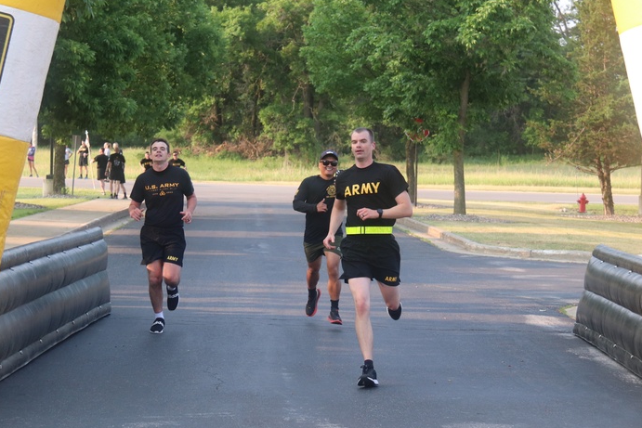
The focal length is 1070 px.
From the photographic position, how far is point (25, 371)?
885 cm

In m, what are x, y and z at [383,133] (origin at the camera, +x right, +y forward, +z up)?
(4.56, 78.87, 5.93)

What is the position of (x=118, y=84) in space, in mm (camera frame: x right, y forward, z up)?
(-5177, 27325, 3325)

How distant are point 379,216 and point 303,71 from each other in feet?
215

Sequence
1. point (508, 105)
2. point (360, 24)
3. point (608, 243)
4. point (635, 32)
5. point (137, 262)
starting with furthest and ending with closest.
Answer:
point (360, 24) → point (508, 105) → point (608, 243) → point (137, 262) → point (635, 32)

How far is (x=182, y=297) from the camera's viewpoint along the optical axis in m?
13.6

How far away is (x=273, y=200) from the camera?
132 feet

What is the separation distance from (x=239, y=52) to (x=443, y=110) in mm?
47227

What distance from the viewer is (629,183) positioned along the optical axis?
179 feet

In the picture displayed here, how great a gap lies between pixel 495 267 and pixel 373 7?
16352 millimetres

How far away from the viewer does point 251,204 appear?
3708cm

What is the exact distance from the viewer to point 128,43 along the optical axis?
27.3 metres

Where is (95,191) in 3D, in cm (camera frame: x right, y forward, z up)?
(-869, 4117, 86)

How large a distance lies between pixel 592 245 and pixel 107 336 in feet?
42.9

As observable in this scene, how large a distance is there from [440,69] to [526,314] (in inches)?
703

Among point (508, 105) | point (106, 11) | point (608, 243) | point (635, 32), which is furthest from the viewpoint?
point (508, 105)

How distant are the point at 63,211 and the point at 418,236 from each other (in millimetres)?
9375

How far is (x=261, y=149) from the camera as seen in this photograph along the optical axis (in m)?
79.0

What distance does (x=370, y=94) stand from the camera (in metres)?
35.4

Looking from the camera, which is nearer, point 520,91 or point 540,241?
point 540,241

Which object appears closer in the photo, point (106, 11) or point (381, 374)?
point (381, 374)

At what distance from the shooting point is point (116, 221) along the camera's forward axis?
27.9 meters

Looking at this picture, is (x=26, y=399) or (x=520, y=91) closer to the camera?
(x=26, y=399)
